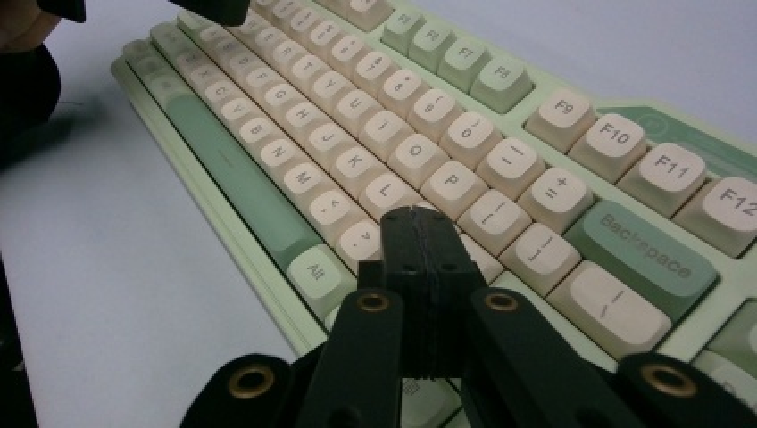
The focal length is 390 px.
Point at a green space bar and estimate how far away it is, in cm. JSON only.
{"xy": [284, 234], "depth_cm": 14.1}
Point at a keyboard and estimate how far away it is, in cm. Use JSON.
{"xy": [338, 111], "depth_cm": 16.7}
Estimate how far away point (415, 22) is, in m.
0.174
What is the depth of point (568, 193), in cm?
12.2
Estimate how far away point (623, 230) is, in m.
0.113
